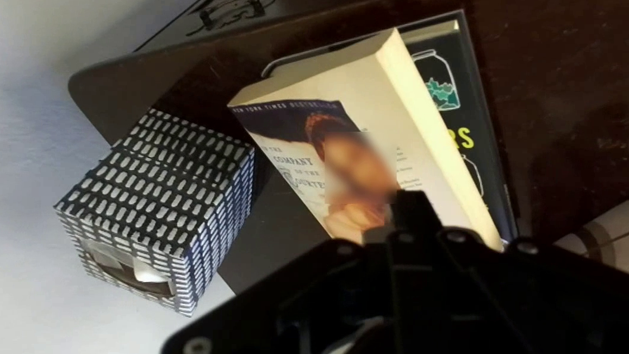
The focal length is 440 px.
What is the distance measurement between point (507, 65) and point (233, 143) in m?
0.247

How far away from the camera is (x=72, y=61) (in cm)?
71.3

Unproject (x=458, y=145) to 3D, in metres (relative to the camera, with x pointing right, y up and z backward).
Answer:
(0.101, 0.022, -0.302)

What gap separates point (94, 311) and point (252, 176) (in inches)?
19.40

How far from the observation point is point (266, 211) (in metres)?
0.497

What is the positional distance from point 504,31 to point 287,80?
14.0cm

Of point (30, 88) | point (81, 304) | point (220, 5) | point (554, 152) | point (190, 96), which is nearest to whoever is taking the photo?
point (554, 152)

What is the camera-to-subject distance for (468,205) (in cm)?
30.0

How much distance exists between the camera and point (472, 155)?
1.000 feet

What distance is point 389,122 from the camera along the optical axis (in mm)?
269

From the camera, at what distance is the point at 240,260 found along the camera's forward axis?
23.65 inches

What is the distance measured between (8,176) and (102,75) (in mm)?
327

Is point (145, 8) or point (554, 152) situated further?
point (145, 8)

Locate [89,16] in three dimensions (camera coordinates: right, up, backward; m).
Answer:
(-0.376, 0.268, -0.738)

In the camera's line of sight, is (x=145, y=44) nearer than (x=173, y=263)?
No

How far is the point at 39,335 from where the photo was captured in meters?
0.678

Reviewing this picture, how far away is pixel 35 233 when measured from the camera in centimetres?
66.9
